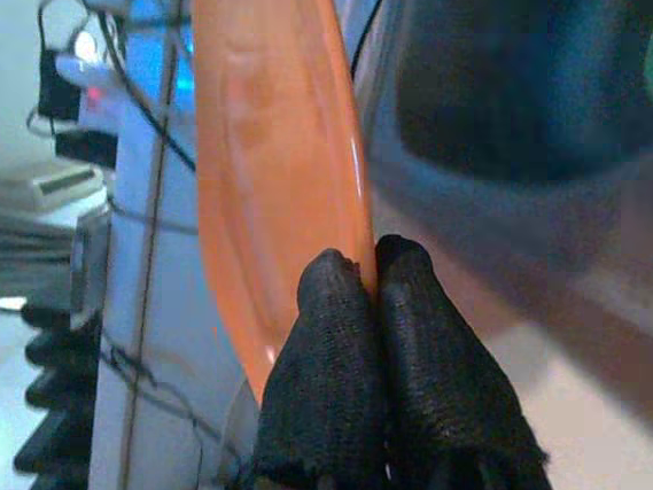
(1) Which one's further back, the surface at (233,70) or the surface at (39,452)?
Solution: the surface at (39,452)
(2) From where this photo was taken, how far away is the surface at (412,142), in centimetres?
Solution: roughly 34.9cm
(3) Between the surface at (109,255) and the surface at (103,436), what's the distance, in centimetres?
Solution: roughly 24.7cm
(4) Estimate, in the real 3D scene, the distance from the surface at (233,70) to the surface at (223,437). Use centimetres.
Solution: roughly 51.4cm
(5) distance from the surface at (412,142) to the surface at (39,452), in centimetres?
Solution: roughly 66.0cm
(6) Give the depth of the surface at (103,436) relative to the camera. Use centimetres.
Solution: roughly 57.9cm
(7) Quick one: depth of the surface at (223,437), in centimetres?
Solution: roughly 59.0cm
